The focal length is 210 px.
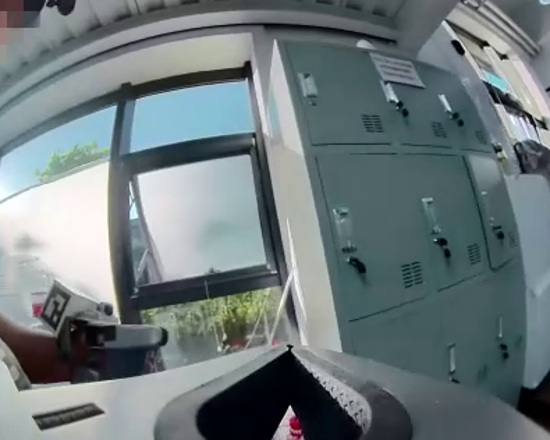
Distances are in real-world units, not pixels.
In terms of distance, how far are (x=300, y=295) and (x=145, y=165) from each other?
3.890 feet

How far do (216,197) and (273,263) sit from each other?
51.5 centimetres

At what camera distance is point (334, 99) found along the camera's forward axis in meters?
0.584

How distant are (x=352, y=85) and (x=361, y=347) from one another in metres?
0.774

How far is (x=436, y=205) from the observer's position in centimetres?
52.9

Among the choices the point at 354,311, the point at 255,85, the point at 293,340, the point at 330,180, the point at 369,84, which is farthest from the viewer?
the point at 255,85

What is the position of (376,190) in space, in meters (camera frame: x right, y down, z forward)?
(0.267, -0.083, 0.519)

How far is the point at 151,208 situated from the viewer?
3.915 feet

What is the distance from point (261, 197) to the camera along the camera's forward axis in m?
1.236

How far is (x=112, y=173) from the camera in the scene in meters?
1.116

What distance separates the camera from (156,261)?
1.129 m

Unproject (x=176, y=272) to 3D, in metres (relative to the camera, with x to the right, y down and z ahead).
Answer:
(-0.561, 0.286, 1.126)

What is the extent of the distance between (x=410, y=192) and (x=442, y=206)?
0.425 ft

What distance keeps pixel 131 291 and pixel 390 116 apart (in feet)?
4.758

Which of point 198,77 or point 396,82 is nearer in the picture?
point 396,82

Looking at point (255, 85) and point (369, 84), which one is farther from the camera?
point (255, 85)

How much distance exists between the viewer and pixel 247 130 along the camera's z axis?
134.5cm

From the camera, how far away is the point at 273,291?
1.120 meters

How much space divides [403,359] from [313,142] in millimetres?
633

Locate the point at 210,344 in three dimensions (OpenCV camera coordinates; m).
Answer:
(-0.365, 0.676, 1.035)

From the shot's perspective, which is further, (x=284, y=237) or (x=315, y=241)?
(x=284, y=237)

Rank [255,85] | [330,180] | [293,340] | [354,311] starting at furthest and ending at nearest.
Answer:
1. [255,85]
2. [293,340]
3. [330,180]
4. [354,311]

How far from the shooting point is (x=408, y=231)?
502 mm
